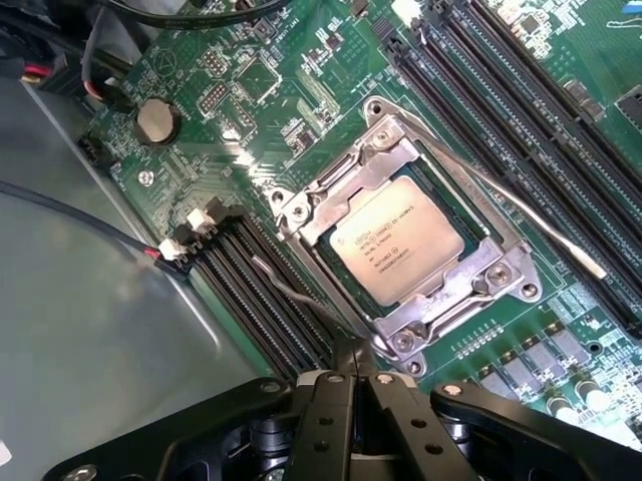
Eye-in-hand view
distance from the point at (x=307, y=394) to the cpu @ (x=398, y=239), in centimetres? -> They're about 7.1 centimetres apart.
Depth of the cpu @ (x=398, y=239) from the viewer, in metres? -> Roughly 0.156 metres.
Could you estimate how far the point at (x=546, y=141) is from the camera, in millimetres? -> The camera is 144 millimetres from the point at (x=546, y=141).
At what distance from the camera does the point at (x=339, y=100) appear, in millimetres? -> Roughly 165 millimetres.
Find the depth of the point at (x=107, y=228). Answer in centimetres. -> I'd say 17.4 centimetres.
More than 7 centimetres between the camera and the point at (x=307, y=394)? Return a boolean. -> true
